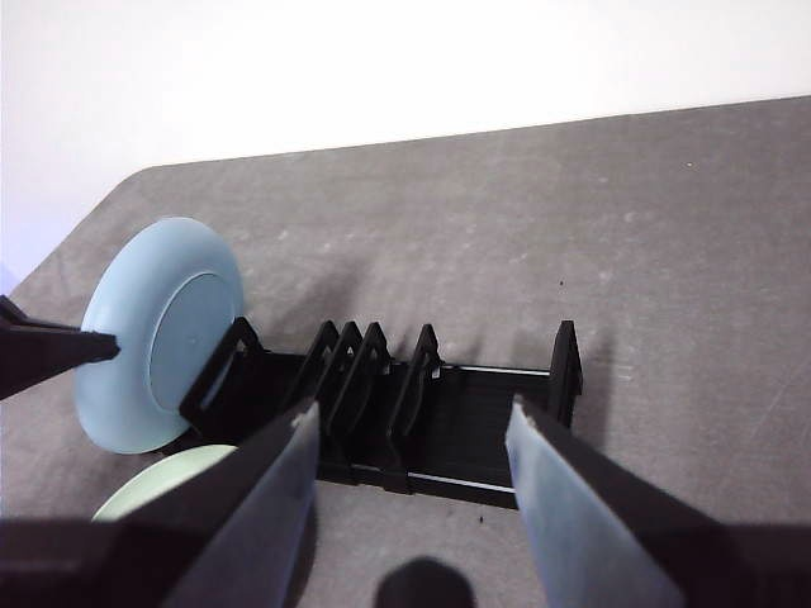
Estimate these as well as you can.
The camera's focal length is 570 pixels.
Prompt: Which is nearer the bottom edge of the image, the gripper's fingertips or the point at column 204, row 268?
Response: The gripper's fingertips are nearer the bottom of the image than the point at column 204, row 268.

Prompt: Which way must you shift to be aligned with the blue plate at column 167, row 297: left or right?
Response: From what I can see, left.

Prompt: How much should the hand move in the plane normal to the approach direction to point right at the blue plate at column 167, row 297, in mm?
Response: You'd move 186 millimeters to the left and 80 millimeters down.

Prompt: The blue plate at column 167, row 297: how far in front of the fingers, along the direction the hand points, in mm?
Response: About 289 millimeters, forward only.

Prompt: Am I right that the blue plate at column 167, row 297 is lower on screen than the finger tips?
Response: No.

